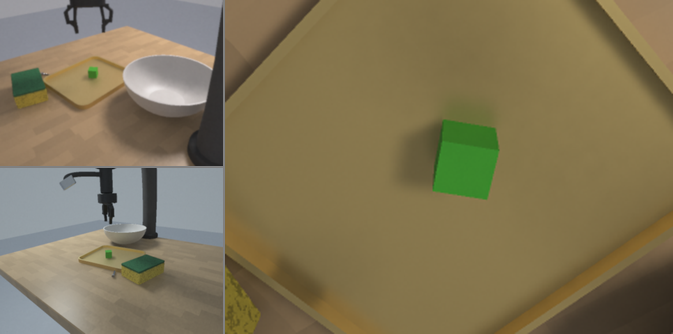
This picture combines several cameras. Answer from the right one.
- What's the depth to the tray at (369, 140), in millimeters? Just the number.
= 258
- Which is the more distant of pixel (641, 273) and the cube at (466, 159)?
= pixel (641, 273)
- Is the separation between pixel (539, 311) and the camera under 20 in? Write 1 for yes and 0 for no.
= 1
